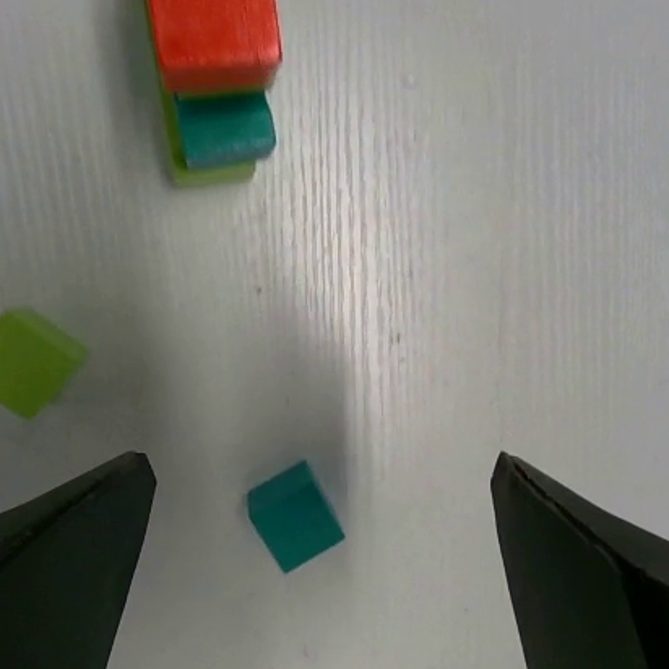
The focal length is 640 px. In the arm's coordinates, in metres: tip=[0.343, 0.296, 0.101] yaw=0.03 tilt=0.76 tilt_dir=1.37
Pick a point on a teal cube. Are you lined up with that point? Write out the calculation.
Teal cube: at (291, 515)
Going straight down, the gripper lands at: (281, 408)
Error right in the image ≈ 0.001 m
Error up in the image ≈ -0.033 m
Image right, in the arm's axes = (cos(yaw), sin(yaw)) = (cos(0.03), sin(0.03)) = (1.000, 0.030)
Image up, in the arm's axes = (-sin(yaw), cos(yaw)) = (-0.030, 1.000)
Move = error right × image right + error up × image up = 0.001 × (1.000, 0.030) + (-0.033) × (-0.030, 1.000) = (0.002, -0.033) m
Goal = tip + move = (0.343, 0.296) + (0.002, -0.033) = (0.345, 0.263) m
Length of the move = √(0.002² + (-0.033)²) = 0.033 m
Lined up (within 0.02 m)? 0.033 ≥ 0.02, so no
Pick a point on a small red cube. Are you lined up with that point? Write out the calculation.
Small red cube: at (215, 44)
Going straight down, the gripper lands at: (281, 408)
Error right in the image ≈ -0.023 m
Error up in the image ≈ 0.090 m
Image right, in the arm's axes = (cos(yaw), sin(yaw)) = (cos(0.03), sin(0.03)) = (1.000, 0.030)
Image up, in the arm's axes = (-sin(yaw), cos(yaw)) = (-0.030, 1.000)
Move = error right × image right + error up × image up = -0.023 × (1.000, 0.030) + 0.090 × (-0.030, 1.000) = (-0.026, 0.089) m
Goal = tip + move = (0.343, 0.296) + (-0.026, 0.089) = (0.317, 0.385) m
Length of the move = √((-0.026)² + 0.089²) = 0.093 m
Lined up (within 0.02 m)? 0.093 ≥ 0.02, so no
